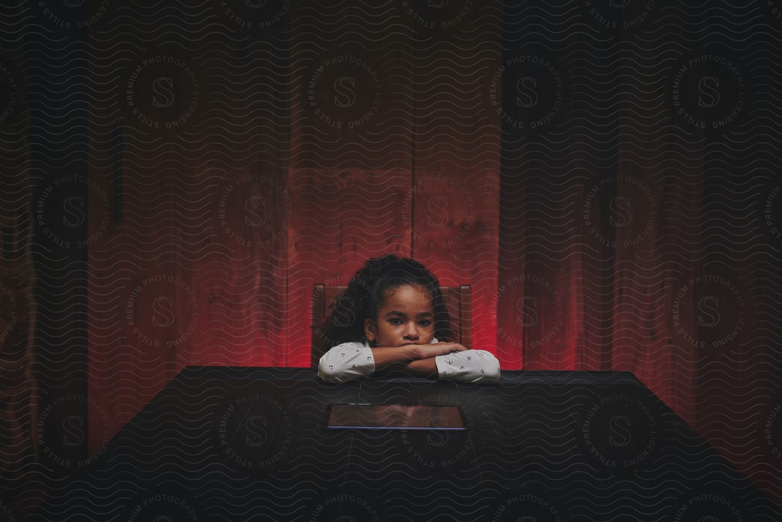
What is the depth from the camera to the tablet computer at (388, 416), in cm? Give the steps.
Edges: (327, 416), (462, 417)
Real size across the view ≈ 31.7 cm
Size in the image = √((462 - 327)² + (417 - 416)²) = 135 px
Focal length ≈ 600 px
Depth = focal length × real size / size in the image = 600 × 31.7 / 135 = 140.9 cm
